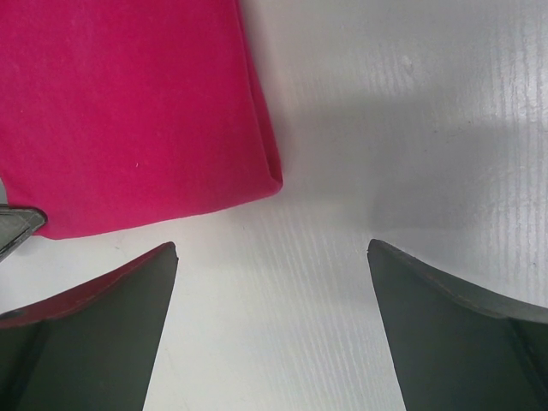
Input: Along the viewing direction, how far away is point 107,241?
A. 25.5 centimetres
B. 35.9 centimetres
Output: A
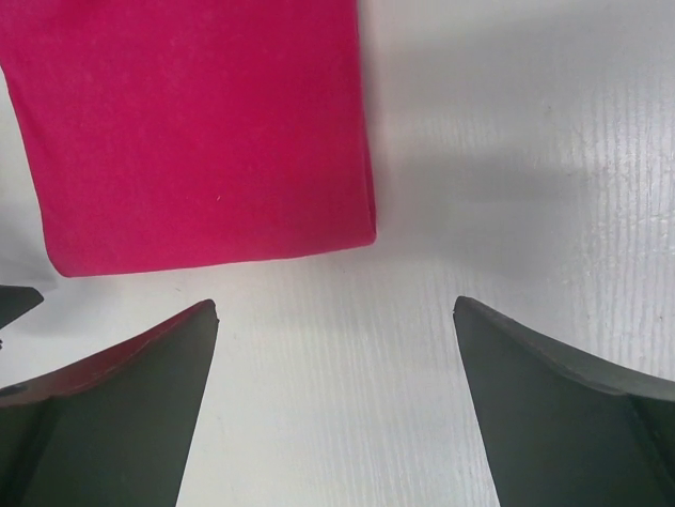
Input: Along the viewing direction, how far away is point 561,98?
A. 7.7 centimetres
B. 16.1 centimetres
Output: B
